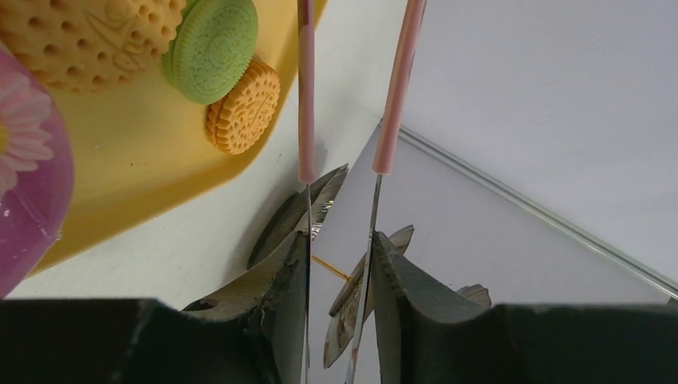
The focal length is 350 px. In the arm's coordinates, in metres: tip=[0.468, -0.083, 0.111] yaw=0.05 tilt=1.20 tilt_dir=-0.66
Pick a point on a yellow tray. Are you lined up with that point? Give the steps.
Yellow tray: at (149, 163)
Where the gripper would land if lowered vertically: (176, 151)
Error right in the image ≈ -0.008 m
Error up in the image ≈ 0.011 m (as if seen from straight overhead; perspective puts the point's pixel below the landing spot)
Image right, in the arm's axes = (cos(yaw), sin(yaw)) = (cos(0.05), sin(0.05)) = (0.999, 0.050)
Image up, in the arm's axes = (-sin(yaw), cos(yaw)) = (-0.050, 0.999)
Move = error right * image right + error up * image up = -0.008 * (0.999, 0.050) + 0.011 * (-0.050, 0.999) = (-0.009, 0.011) m
Target = tip + move = (0.468, -0.083) + (-0.009, 0.011) = (0.459, -0.072) m
Distance to move = sqrt((-0.009)^2 + 0.011^2) = 0.014 m
Lined up (within 0.02 m)? 0.014 < 0.02, so yes
